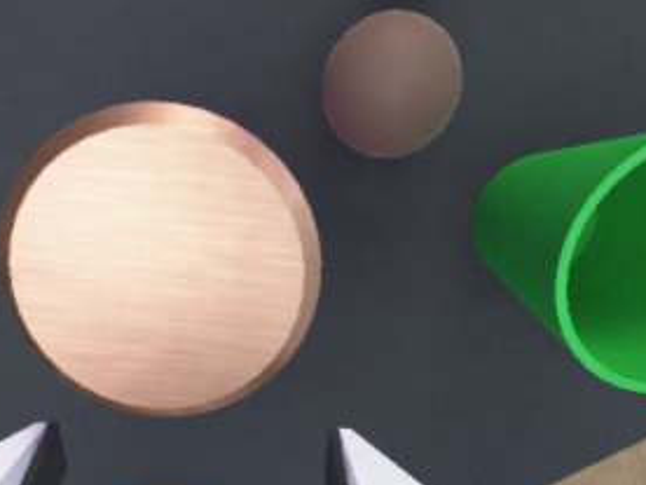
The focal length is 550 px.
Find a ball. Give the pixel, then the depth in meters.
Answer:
[392,83], 0.182 meters

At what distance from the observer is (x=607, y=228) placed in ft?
0.792

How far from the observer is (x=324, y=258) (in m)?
0.238

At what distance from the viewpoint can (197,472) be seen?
0.814ft

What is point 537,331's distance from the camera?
258 millimetres

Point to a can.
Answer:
[160, 258]

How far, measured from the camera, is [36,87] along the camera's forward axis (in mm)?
209
